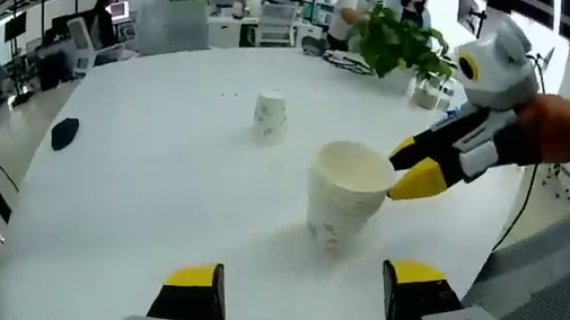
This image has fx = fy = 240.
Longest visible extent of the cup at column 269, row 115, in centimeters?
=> 8.9
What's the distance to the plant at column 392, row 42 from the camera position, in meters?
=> 0.660
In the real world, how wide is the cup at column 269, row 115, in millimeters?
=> 53
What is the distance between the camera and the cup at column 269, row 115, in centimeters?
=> 38.4
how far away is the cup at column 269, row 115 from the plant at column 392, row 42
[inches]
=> 20.7
